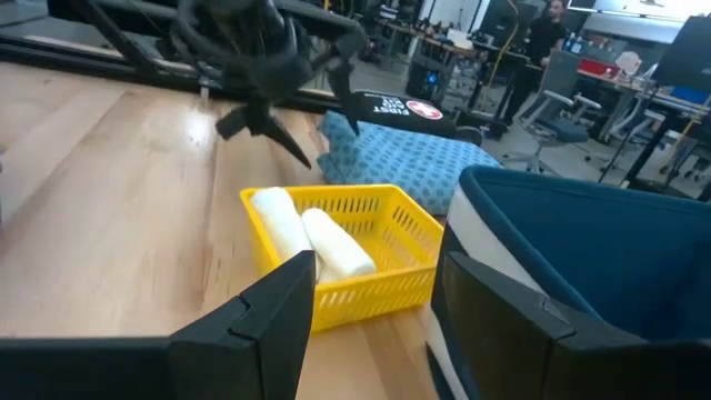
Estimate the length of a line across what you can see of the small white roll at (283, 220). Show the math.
Physical span ≈ 2.5 cm
Edge pixels: (267, 229), (298, 213)
Span in pixels = sqrt((298 - 267)^2 + (229 - 213)^2) = 35 px
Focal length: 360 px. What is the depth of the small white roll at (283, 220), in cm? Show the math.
Depth = focal length * physical span / span in pixels = 360 * 2.5 / 35 = 25.7 cm
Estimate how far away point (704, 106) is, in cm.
227.0
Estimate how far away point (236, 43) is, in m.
0.302
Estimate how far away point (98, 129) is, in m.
0.414
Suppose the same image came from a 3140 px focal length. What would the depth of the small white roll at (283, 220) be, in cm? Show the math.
Depth = focal length * physical span / span in pixels = 3140 * 2.5 / 35 = 224.3 cm
